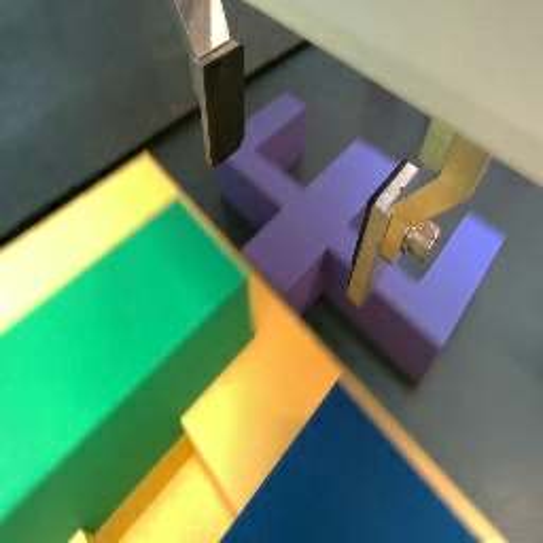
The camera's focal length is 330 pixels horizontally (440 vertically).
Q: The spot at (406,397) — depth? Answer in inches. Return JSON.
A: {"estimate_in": 6.4}
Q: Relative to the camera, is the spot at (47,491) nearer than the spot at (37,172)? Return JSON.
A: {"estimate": true}
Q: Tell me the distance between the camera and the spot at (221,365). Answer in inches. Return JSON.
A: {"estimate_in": 4.3}
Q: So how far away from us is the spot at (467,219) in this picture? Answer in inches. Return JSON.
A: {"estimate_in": 6.9}
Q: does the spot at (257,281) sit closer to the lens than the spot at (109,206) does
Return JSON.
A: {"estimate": true}
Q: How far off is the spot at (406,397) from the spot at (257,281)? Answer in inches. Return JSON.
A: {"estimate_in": 3.5}
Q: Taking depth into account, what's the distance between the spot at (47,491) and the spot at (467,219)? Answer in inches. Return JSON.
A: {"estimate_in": 7.8}
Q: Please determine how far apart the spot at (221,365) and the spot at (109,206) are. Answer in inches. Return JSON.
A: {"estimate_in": 3.3}
